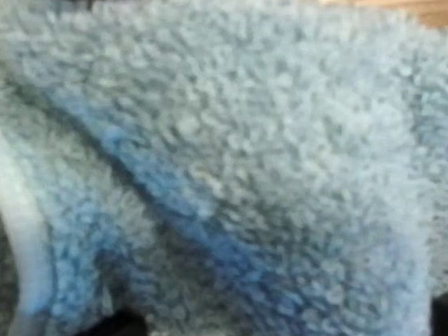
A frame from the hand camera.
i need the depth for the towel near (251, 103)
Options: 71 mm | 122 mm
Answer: 122 mm
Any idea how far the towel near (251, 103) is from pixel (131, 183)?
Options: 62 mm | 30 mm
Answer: 30 mm
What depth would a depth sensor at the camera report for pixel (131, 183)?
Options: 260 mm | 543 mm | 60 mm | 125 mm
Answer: 125 mm
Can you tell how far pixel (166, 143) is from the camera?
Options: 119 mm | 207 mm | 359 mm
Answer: 119 mm
